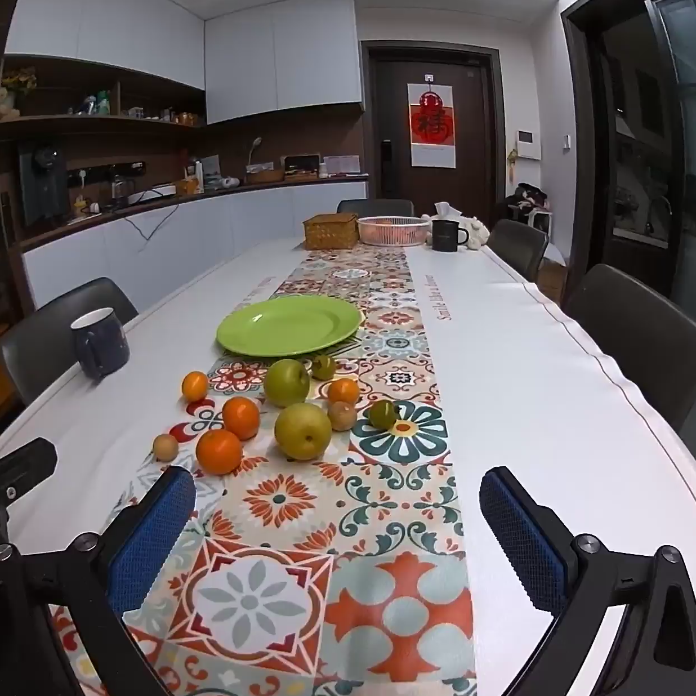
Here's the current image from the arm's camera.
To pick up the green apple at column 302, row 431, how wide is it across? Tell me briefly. Maybe 4.8 centimeters.
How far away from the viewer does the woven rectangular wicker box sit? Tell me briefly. I'd estimate 105.5 centimeters.
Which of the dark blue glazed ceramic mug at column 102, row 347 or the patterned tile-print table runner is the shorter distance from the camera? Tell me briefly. the patterned tile-print table runner
